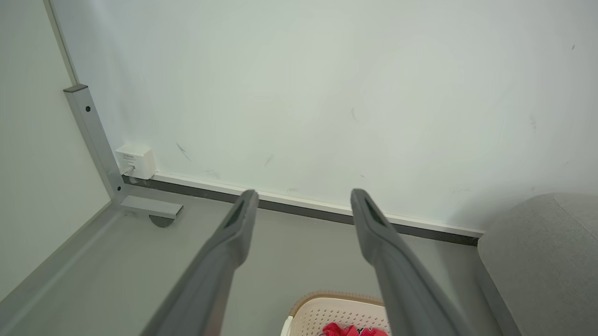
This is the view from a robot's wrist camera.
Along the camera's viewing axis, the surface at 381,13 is 0.448 metres out.
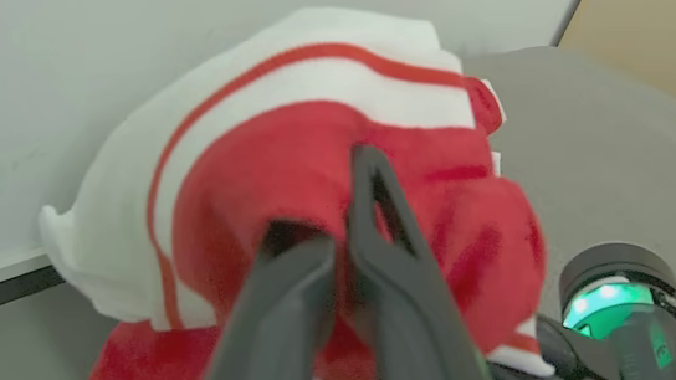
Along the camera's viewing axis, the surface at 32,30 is 0.578 metres out.
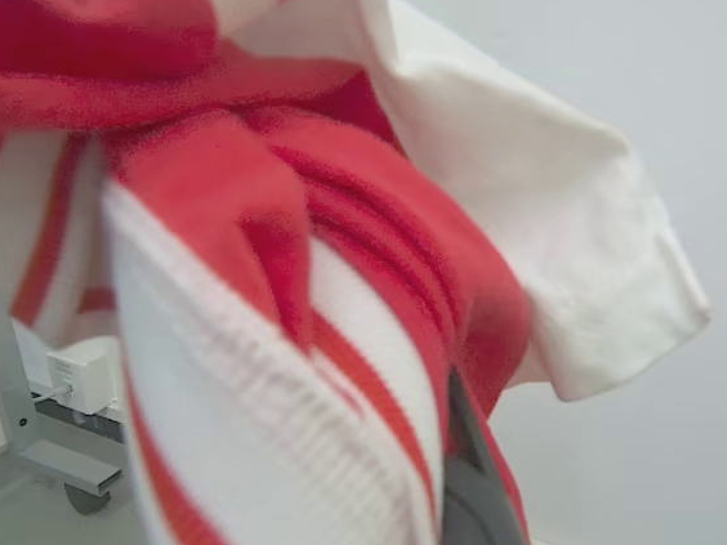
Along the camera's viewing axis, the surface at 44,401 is 1.075 metres out.
